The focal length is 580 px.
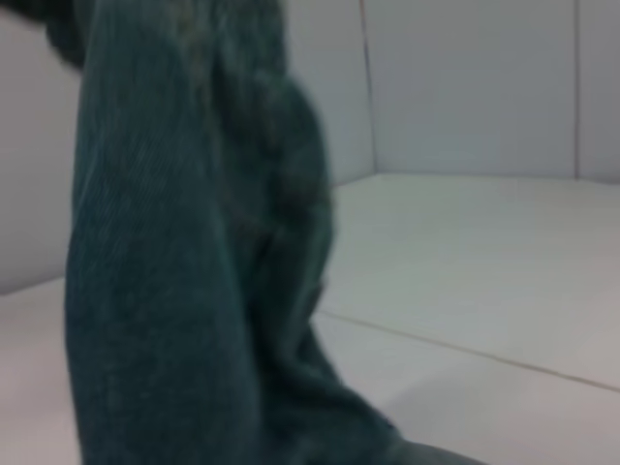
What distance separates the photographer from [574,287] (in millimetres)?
523

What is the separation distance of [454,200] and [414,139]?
8.03 inches

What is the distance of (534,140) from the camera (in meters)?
0.927

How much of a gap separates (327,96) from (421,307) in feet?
1.894

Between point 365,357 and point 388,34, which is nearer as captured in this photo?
point 365,357

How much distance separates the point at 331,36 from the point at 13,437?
79.8 centimetres

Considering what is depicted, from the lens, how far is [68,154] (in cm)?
71.0

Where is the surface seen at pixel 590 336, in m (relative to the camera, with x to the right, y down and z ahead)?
(0.199, 0.074, 0.429)

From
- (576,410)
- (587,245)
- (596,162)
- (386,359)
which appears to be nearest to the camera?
(576,410)

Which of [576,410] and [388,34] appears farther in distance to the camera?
[388,34]

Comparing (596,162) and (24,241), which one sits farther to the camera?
(596,162)

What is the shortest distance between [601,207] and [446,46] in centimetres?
37.2

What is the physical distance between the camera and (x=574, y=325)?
0.449 metres

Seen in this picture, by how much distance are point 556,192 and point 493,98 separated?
7.25 inches

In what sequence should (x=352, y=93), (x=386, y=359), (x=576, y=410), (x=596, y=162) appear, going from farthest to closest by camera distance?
(x=352, y=93) > (x=596, y=162) > (x=386, y=359) > (x=576, y=410)

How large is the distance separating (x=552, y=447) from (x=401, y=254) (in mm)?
366

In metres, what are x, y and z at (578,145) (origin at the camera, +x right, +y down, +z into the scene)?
(0.393, -0.132, 0.886)

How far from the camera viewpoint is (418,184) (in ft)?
3.444

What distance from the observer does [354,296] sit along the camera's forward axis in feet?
1.814

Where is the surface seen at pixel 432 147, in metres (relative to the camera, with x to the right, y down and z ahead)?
(0.208, -0.154, 1.047)

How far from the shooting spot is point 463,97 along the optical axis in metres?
0.979

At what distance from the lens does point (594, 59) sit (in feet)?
2.739

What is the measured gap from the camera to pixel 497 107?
3.109 feet
